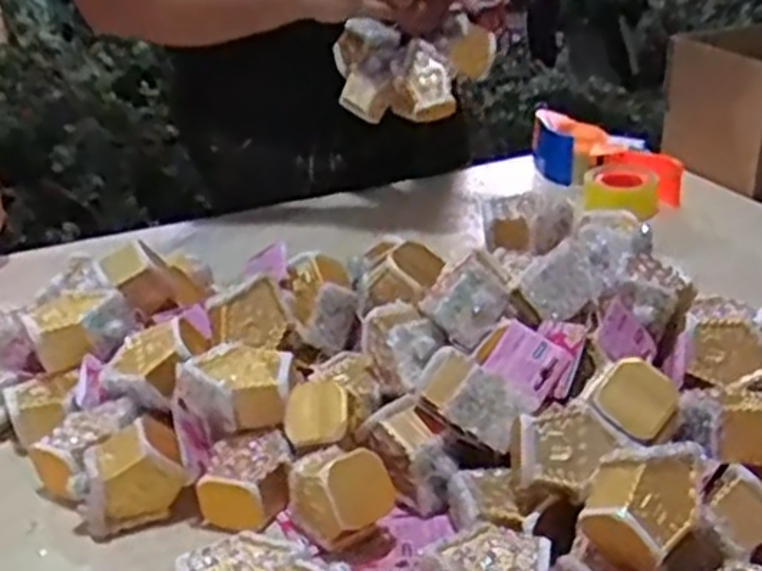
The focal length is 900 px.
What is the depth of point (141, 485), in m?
0.64
